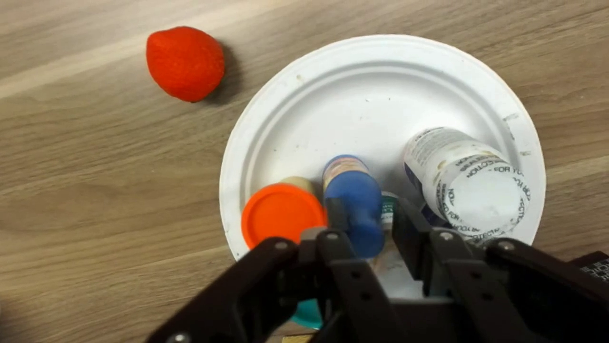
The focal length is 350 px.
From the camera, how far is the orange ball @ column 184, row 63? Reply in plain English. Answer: The depth is 7.8 inches.
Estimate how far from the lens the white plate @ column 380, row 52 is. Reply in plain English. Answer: 8.3 inches or so.
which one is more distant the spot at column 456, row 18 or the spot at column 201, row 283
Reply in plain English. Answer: The spot at column 201, row 283 lies farther out.
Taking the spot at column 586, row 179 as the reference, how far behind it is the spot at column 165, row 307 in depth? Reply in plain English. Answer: About 2.0 inches further away.
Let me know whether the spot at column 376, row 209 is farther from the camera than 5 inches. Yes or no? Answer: Yes
